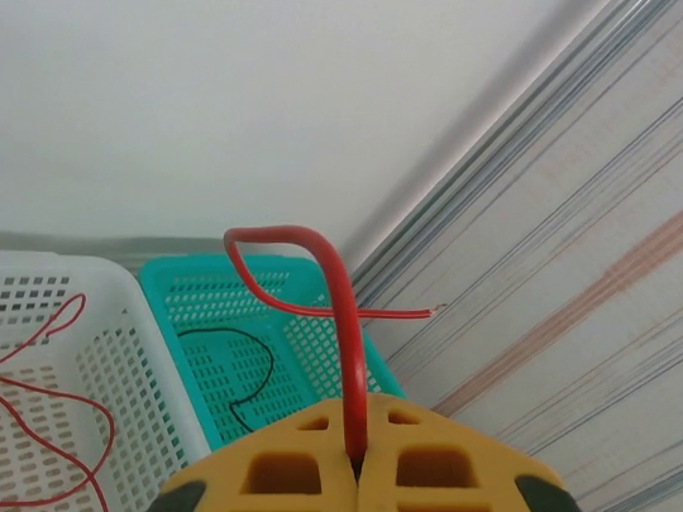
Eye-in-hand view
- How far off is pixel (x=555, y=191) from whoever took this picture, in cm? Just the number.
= 68.0
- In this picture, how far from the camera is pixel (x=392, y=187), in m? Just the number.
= 0.784
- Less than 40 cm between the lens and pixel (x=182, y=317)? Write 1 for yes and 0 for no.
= 0
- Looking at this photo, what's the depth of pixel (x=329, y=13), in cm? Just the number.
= 44.3
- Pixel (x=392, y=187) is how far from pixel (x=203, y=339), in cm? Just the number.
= 37.5
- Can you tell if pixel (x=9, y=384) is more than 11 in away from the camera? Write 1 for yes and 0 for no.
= 1
